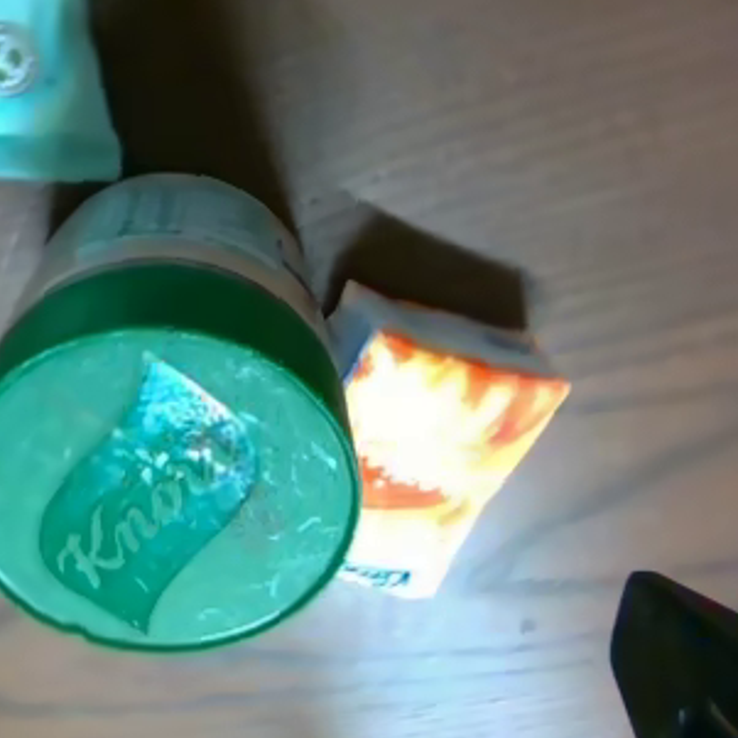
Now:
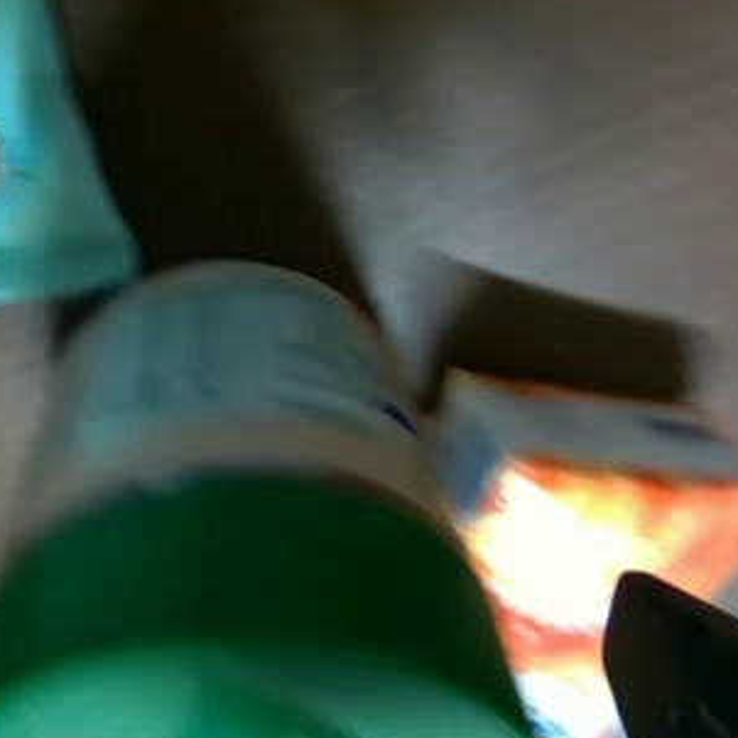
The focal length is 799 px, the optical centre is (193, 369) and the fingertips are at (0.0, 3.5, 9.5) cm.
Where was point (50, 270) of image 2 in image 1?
[58, 161]
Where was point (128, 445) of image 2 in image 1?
[106, 259]
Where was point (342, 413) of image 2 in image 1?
[254, 260]
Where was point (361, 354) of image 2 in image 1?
[277, 242]
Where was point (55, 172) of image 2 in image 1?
[73, 84]
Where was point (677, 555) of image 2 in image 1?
[491, 421]
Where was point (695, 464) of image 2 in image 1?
[510, 361]
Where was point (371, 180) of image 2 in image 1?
[301, 128]
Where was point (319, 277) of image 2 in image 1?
[257, 196]
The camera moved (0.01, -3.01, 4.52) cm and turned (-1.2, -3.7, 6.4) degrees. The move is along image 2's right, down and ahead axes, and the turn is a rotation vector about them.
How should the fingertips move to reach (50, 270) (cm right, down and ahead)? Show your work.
In image 1: (58, 161)
Lens distortion: small
Corrected for the turn = (58, 161) rotated by (1.2, 3.7, -6.4) degrees = (87, 159)
Parallax in y = 159 - 270 = -111 px
Pixels from centre = 159 - 369 = -210 px
Depth = (focal length * move down - pixels from centre * move ahead) / parallax = (799 * (-3.01) - (-210) * 4.52) / (-111) = (-2404.99 - (-949.2)) / (-111) = -1455.79 / (-111) = 13.1 cm
Right of the camera = (x - centre x) * depth / focal length = (50 - 193) * 13.1 / 799 = -2.3 cm
Down from the camera = (y - centre y) * depth / focal length = (270 - 369) * 13.1 / 799 = -1.6 cm
Offset = (right, down, depth) - fingertips = (-2.3, -1.6, 13.1) - (0.0, 3.5, 9.5) = (-2.3, -5.1, 3.6) cm
Between the fingers? no
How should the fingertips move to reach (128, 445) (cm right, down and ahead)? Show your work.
In image 1: (106, 259)
Lens distortion: small
Corrected for the turn = (106, 259) rotated by (1.2, 3.7, -6.4) degrees = (145, 250)
Parallax in y = 250 - 445 = -195 px
Pixels from centre = 250 - 369 = -119 px
Depth = (focal length * move down - pixels from centre * move ahead) / parallax = (799 * (-3.01) - (-119) * 4.52) / (-195) = (-2404.99 - (-537.88)) / (-195) = -1867.11 / (-195) = 9.6 cm
Right of the camera = (x - centre x) * depth / focal length = (128 - 193) * 9.6 / 799 = -0.8 cm
Down from the camera = (y - centre y) * depth / focal length = (445 - 369) * 9.6 / 799 = 0.9 cm
Offset = (right, down, depth) - fingertips = (-0.8, 0.9, 9.6) - (0.0, 3.5, 9.5) = (-0.8, -2.6, 0.1) cm
Between the fingers? no
